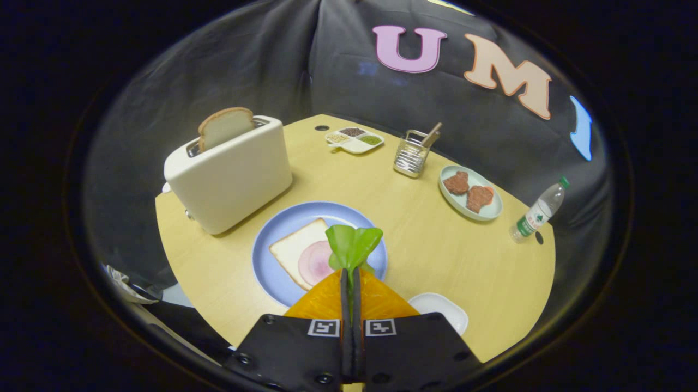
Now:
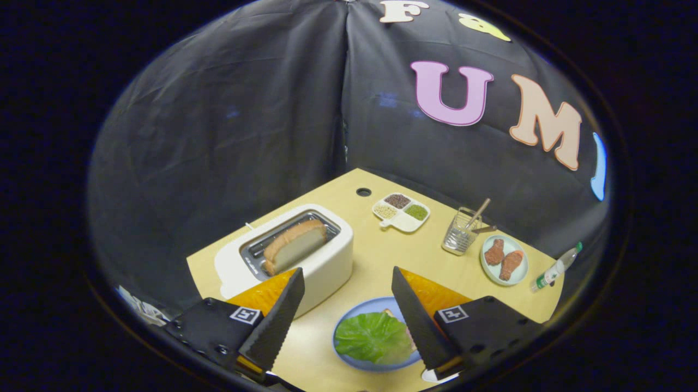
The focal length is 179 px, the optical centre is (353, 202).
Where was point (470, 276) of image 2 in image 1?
[428, 200]
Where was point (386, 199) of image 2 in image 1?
[341, 130]
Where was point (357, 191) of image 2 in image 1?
[316, 128]
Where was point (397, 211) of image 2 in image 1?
[350, 138]
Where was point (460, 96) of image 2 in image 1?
[415, 50]
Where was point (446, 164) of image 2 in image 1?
[404, 105]
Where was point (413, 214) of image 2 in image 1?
[365, 140]
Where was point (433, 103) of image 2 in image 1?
[391, 56]
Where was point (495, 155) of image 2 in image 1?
[453, 95]
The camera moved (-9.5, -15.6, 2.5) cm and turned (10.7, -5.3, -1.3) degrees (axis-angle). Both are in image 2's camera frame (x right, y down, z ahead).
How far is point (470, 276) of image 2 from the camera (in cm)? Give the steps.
Same point in image 1: (428, 200)
Lens distortion: too large to triangulate
Depth by eye ≈ 35.4 cm
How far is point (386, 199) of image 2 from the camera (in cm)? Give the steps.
Same point in image 1: (341, 130)
Lens distortion: too large to triangulate
Depth by eye ≈ 59.0 cm
